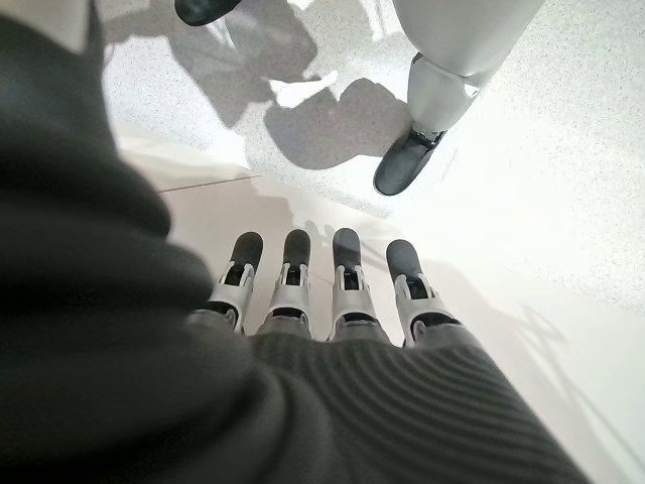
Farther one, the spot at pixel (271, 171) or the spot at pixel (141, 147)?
The farther one is the spot at pixel (271, 171).
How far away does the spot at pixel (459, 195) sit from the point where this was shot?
It's roughly 0.530 meters from the lens.
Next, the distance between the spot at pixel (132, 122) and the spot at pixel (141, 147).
Somewhere around 0.240 meters.
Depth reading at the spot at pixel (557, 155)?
Close to 0.496 meters.
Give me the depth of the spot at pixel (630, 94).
Close to 0.458 meters.
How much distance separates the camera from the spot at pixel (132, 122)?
Looks like 0.555 meters.
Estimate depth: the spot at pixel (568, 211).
It's about 0.513 meters away.
